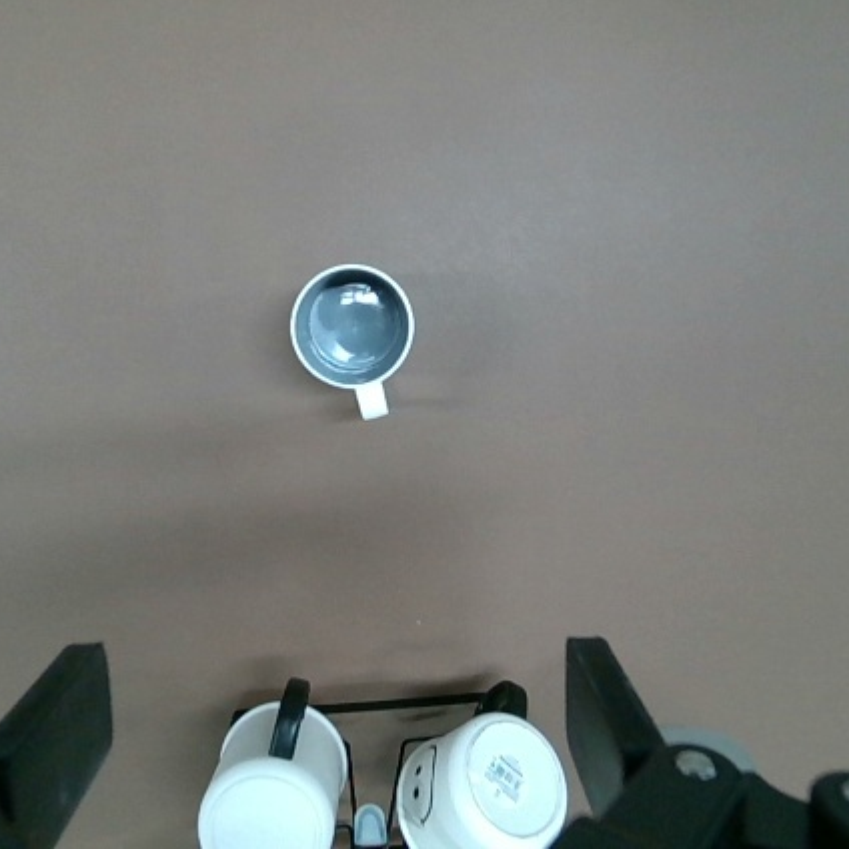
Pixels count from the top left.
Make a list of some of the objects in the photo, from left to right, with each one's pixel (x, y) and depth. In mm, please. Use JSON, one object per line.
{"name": "white mug", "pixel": [281, 775], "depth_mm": 485}
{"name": "white mug", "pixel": [351, 325], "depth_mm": 603}
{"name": "white mug", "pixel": [493, 781], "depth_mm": 487}
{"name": "black wire mug rack", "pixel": [501, 697], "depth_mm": 588}

